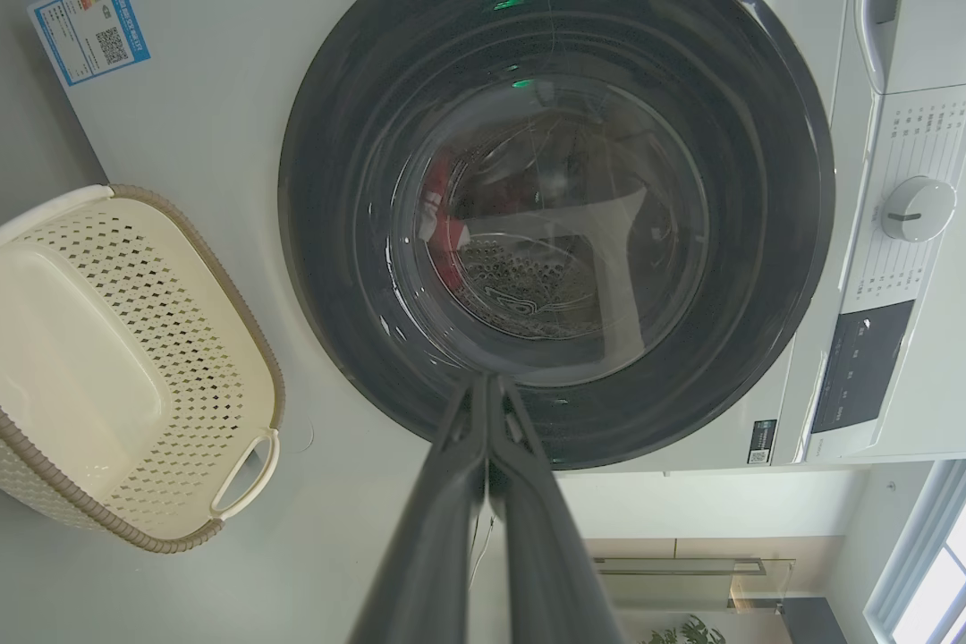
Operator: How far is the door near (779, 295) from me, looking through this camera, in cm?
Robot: 33.1 centimeters
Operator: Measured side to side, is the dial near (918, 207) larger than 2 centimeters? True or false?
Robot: true
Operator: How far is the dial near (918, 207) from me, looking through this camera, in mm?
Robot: 314 millimeters
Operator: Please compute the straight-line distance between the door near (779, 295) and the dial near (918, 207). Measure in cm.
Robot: 12.2 centimeters
